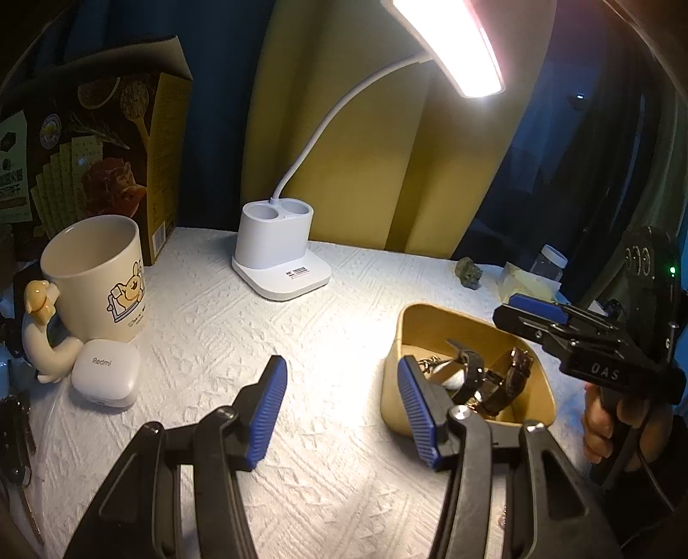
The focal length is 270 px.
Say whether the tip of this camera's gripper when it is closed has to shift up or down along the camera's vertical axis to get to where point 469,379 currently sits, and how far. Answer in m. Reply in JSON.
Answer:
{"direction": "down", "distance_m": 0.021}

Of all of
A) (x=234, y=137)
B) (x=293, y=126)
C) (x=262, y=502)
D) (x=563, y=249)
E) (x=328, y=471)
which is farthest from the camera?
(x=563, y=249)

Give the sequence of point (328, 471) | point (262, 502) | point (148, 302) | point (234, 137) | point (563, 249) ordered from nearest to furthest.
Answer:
1. point (262, 502)
2. point (328, 471)
3. point (148, 302)
4. point (234, 137)
5. point (563, 249)

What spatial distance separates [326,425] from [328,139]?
12.50 inches

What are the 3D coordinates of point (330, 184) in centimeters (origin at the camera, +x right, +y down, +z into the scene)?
(-1.4, -15.0, 34.4)

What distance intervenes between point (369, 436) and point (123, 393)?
0.179 metres

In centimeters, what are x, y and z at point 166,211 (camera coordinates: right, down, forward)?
(-21.8, -10.3, 26.8)

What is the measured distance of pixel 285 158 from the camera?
0.315m

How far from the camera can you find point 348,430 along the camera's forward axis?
6.93 inches

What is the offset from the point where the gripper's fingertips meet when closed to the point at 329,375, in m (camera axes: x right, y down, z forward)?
(-0.009, 0.033, 0.083)

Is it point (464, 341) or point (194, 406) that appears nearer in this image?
point (194, 406)

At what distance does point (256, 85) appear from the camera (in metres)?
0.258

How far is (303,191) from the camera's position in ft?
1.127

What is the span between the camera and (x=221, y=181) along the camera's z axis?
349 mm

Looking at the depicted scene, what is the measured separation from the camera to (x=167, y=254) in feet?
0.898

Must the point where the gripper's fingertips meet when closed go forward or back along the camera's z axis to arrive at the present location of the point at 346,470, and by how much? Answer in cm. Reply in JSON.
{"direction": "forward", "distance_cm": 1.9}

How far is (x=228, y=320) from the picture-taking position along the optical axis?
0.747 ft

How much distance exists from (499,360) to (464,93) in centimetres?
26.5

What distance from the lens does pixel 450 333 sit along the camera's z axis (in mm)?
246

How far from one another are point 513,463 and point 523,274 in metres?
0.434

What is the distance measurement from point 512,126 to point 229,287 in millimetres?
456

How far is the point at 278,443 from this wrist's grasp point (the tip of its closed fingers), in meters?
0.082

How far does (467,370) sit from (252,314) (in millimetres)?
191

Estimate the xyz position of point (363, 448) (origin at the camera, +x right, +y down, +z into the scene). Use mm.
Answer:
(17, 111, 167)

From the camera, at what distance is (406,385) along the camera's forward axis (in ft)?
0.343

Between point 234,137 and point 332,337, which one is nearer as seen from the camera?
point 332,337

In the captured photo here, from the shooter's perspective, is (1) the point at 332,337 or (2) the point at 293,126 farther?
(2) the point at 293,126
